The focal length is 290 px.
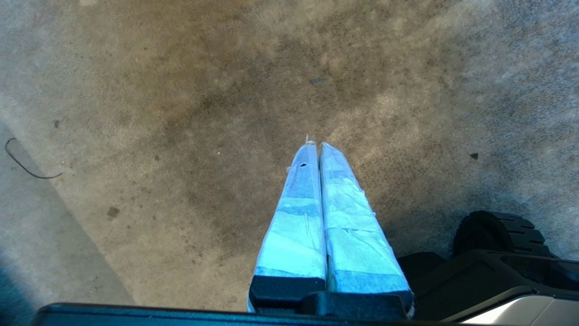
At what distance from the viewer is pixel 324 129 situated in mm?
483

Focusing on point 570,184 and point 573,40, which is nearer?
point 573,40

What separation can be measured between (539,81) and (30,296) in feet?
3.290

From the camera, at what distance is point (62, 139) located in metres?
0.500

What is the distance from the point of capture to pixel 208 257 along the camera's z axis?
0.551m

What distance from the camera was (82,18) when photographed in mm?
449

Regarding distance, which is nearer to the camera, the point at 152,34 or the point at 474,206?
the point at 152,34

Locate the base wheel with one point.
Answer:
(497, 231)

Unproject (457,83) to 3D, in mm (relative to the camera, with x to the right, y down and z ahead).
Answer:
(267, -133, 460)

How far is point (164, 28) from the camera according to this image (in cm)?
44.8

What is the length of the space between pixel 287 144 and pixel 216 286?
12.28 inches

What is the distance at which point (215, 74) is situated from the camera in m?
0.464

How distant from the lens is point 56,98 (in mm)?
482

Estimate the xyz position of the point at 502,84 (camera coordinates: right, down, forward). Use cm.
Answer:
(33.9, -13.1, 45.9)

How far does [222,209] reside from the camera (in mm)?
524

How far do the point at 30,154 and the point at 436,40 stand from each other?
0.703 metres

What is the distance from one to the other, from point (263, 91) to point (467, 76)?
1.061 feet
